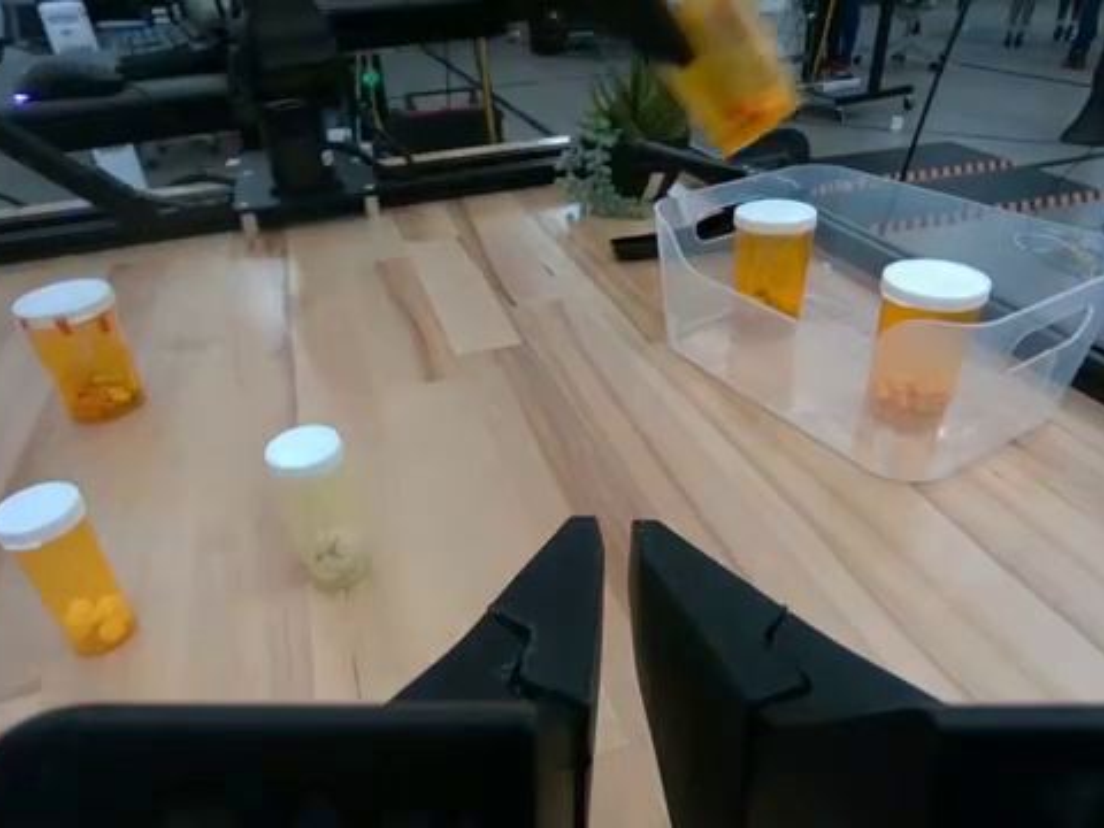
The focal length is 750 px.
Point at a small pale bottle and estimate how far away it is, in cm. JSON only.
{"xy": [304, 451], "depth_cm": 27.0}
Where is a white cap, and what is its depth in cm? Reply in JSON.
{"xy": [42, 509], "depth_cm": 24.7}
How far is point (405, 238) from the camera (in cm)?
63.8
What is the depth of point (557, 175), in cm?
68.9
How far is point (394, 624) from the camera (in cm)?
28.1
